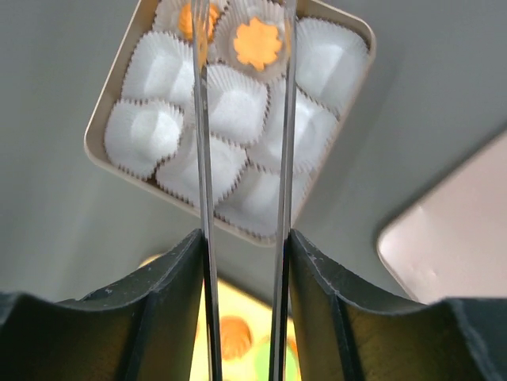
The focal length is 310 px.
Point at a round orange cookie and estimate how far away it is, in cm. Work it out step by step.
Position in the image: (234, 331)
Endpoints: (234, 316), (237, 358)
Apparent span = sqrt((237 - 234)**2 + (358 - 316)**2) = 42 px
Actual span ~ 3.8 cm
Distance from the camera = focal length * actual span / apparent span = 310 * 3.8 / 42 = 28.0 cm
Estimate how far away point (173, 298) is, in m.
0.082
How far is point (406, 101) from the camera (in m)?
0.274
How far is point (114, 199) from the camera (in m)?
0.309
